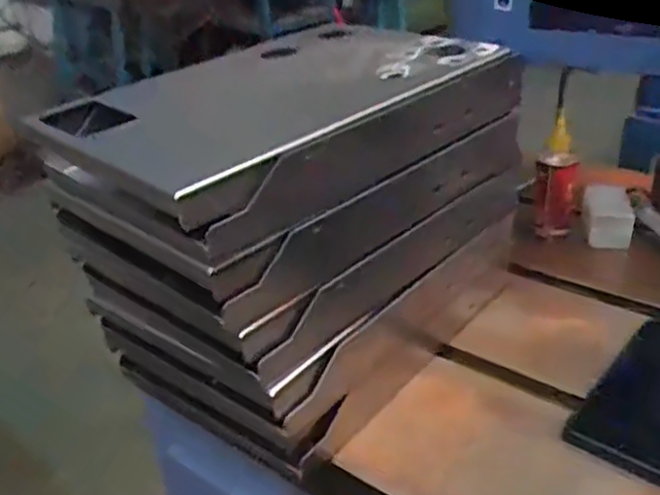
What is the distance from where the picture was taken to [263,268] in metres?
0.401

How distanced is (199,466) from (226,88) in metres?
0.339

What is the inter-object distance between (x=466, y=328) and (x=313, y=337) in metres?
0.212

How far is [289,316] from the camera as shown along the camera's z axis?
1.394 ft

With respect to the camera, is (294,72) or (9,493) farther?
(9,493)

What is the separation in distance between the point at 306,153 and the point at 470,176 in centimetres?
17.8

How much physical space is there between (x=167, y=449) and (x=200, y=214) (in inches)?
14.44

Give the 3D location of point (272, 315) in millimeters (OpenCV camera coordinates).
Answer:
(-35, 42, 417)

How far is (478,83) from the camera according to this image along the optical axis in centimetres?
50.8

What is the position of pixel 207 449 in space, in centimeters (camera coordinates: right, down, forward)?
(-11.0, 18.0, 61.0)

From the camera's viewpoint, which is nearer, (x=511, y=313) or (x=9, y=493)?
(x=511, y=313)

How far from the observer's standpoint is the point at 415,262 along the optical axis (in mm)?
506

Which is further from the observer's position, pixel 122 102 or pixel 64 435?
pixel 64 435

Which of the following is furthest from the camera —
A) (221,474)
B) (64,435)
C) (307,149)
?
(64,435)

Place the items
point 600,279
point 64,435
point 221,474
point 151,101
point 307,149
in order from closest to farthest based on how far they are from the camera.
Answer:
point 307,149
point 151,101
point 221,474
point 600,279
point 64,435

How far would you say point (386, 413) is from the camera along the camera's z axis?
52.0 centimetres

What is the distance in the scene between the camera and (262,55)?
23.34 inches

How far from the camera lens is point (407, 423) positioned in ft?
1.691

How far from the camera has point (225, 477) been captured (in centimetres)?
61.0

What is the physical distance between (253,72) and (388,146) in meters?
0.192

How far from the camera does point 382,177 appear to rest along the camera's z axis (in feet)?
1.497

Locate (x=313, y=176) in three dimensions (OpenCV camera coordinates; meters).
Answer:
(-0.010, -0.043, 0.412)

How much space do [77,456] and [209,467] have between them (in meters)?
1.158
